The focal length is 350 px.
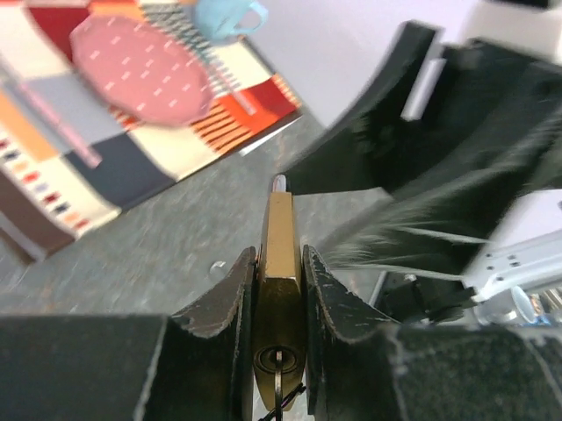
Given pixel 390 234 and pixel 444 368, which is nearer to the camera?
pixel 444 368

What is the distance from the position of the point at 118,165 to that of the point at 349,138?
12.37 inches

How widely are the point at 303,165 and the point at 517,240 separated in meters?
0.775

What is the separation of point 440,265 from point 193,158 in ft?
1.259

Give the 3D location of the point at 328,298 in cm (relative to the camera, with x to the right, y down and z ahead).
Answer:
(1.1, 2.2, 8.9)

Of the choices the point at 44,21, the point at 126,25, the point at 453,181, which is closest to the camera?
the point at 453,181

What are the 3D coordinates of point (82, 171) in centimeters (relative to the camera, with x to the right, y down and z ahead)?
(-22.3, -4.4, 37.5)

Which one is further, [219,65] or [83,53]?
[219,65]

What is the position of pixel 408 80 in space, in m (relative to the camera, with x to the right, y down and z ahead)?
(0.068, -0.073, 0.190)

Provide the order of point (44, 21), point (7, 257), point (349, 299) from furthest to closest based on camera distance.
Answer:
point (44, 21) > point (7, 257) > point (349, 299)

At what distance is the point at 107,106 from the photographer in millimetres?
435

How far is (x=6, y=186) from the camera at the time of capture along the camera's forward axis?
322 millimetres

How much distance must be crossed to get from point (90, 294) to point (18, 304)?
54mm

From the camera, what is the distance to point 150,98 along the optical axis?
47.3 centimetres

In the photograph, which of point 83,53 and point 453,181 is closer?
point 453,181

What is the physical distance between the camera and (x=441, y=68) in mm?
194

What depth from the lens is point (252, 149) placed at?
1.894 ft

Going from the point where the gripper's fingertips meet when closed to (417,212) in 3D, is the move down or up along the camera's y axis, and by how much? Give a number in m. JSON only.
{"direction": "up", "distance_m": 0.018}

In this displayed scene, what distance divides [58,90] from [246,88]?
324 millimetres

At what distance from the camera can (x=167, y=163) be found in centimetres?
44.9

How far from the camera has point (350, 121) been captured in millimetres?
192

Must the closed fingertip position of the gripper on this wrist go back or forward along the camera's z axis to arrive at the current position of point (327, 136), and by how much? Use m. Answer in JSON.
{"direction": "forward", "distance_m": 0.045}

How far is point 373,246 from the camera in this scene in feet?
0.514

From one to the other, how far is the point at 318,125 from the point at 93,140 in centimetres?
47.8

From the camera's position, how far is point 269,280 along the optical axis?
0.096 metres

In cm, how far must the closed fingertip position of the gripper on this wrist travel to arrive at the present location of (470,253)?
9.3

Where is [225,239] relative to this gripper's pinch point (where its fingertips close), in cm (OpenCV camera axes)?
(-7.8, 1.8, 30.3)
